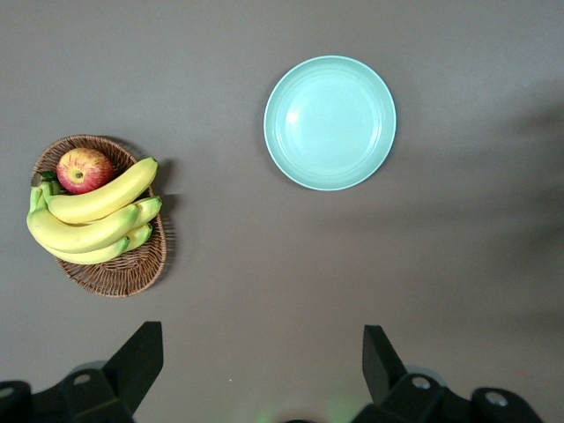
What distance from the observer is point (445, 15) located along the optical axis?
1.617ft

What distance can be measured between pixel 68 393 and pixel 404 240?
1.798ft

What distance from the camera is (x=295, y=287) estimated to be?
609 mm

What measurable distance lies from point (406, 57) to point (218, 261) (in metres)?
0.45

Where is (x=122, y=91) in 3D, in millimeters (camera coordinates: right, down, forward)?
(-260, -198, 541)

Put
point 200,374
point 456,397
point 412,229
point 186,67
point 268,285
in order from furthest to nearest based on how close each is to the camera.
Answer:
point 200,374 > point 268,285 > point 412,229 > point 186,67 > point 456,397

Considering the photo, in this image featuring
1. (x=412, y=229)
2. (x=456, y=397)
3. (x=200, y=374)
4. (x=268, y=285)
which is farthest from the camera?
(x=200, y=374)

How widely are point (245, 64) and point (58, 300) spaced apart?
55.1 centimetres

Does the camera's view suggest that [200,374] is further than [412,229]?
Yes

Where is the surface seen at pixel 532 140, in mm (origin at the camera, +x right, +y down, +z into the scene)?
(387, -117, 528)

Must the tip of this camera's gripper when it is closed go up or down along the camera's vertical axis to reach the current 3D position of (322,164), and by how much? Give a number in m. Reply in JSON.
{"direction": "up", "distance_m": 0.144}

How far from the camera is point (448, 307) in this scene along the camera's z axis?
604mm

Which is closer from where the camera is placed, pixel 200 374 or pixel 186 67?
pixel 186 67

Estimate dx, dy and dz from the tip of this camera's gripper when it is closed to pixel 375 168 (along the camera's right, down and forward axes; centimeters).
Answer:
(15.1, -13.4, 36.4)

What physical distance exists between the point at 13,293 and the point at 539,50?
98.1 cm

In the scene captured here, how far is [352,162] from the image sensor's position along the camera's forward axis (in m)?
0.54

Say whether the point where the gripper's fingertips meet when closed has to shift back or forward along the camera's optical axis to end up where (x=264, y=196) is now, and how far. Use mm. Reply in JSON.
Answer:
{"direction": "forward", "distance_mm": 408}

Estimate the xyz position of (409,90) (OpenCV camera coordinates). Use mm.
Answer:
(191, -191, 520)

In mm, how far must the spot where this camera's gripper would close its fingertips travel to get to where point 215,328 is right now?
511

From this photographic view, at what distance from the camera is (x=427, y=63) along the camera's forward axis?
20.07 inches

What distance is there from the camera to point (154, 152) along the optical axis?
1.848 feet

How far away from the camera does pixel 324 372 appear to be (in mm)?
650

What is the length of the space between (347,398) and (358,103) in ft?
1.79

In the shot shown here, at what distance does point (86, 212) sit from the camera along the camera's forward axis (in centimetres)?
50.1

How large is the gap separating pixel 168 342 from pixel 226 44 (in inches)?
21.19

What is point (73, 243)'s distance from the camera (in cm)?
49.8

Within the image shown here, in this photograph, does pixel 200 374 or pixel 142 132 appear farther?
pixel 200 374
